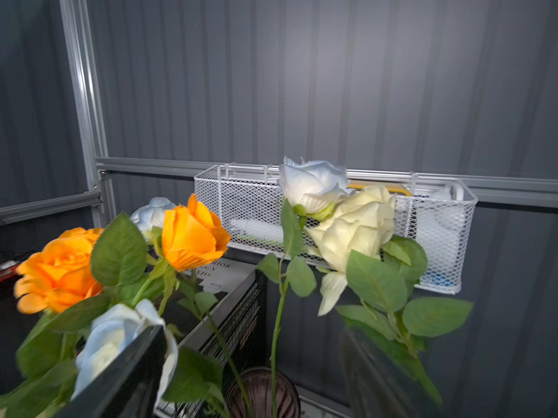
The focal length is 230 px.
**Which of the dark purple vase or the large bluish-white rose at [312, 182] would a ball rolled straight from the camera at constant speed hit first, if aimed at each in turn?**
the large bluish-white rose

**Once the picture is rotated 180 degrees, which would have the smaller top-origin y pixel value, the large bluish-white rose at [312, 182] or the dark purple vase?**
the dark purple vase

